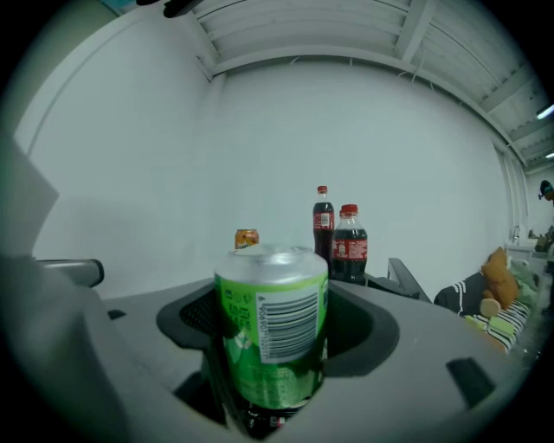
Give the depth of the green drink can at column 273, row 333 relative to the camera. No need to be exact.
6 cm
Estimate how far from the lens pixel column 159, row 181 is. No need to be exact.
61 cm
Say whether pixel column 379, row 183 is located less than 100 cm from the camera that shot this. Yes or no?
yes
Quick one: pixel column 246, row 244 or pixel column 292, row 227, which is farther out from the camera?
pixel column 292, row 227
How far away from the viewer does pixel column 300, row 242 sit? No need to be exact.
72 cm
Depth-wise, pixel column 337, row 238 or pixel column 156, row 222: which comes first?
pixel column 337, row 238
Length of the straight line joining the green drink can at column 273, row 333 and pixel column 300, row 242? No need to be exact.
67 cm
